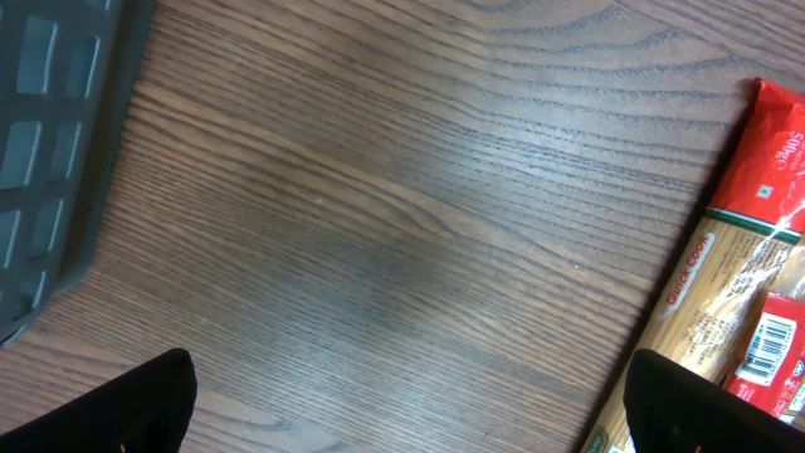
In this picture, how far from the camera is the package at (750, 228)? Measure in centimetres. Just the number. 19.5
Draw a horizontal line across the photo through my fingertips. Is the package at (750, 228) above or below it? above
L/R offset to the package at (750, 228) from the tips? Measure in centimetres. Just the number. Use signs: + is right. 16.8
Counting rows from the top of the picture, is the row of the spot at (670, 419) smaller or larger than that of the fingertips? larger
